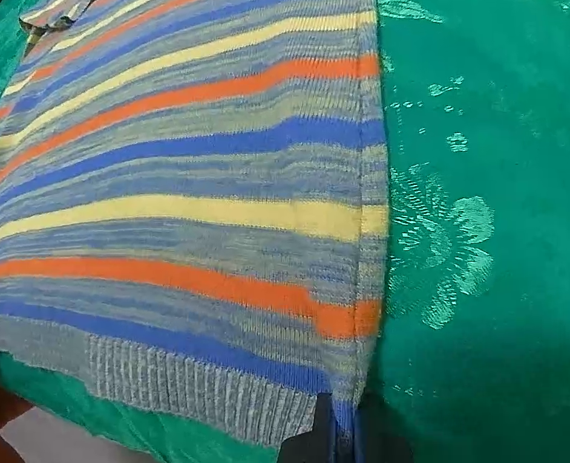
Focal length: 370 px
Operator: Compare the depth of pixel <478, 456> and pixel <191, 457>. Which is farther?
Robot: Pixel <191, 457>
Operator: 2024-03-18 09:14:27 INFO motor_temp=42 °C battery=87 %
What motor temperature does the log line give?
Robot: The log line gives a motor temperature of 42 °C.
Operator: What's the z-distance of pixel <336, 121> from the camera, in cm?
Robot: 12 centimeters
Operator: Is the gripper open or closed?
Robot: Closed, or nearly so, on the fabric
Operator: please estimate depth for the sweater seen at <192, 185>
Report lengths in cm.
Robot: 14 centimeters
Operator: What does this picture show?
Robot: A striped knitted garment lies on a shiny green cloth with a floral pattern, with dark gripper fingers at its bottom corner.
